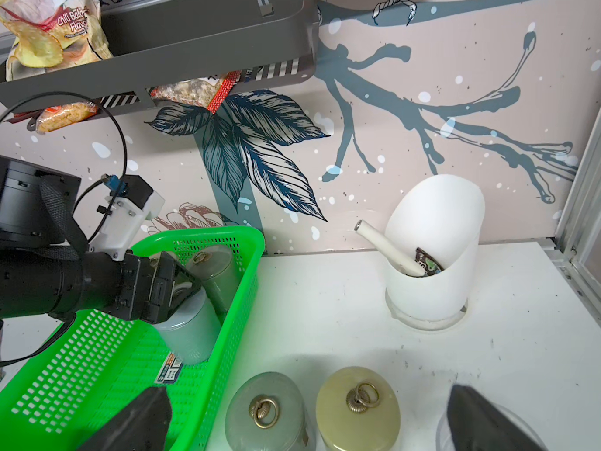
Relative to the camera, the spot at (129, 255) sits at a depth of 32.6 centimeters.
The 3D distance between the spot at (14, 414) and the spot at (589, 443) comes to 63.4 centimeters.
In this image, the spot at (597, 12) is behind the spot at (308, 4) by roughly 7.5 centimeters.
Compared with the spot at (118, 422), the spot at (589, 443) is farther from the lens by 21.2 centimeters.
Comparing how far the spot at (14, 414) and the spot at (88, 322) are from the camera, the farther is the spot at (88, 322).
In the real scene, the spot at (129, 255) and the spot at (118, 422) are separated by 28.9 centimeters, point to point.
